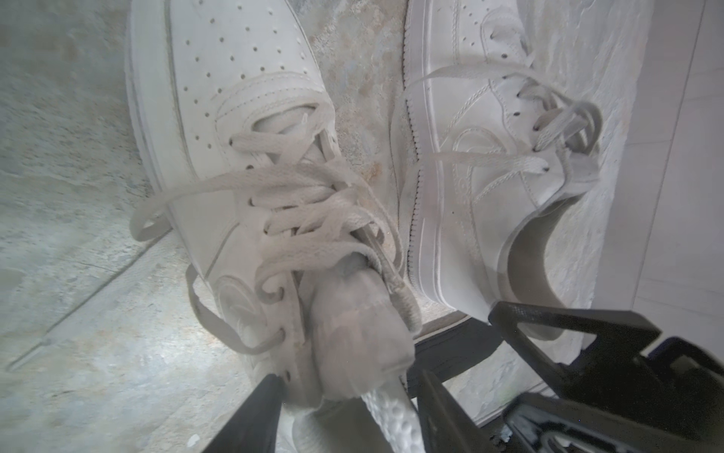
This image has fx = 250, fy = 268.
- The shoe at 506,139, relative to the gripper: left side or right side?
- right
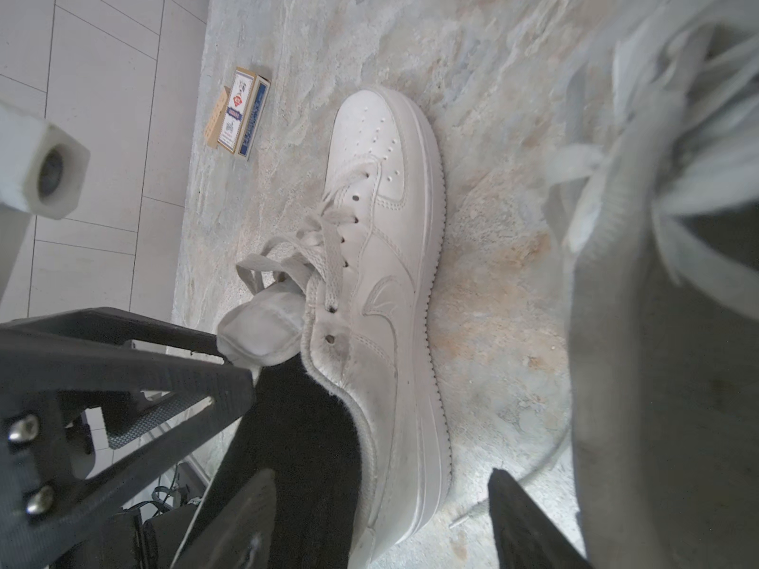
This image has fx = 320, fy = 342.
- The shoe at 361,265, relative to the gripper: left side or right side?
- left
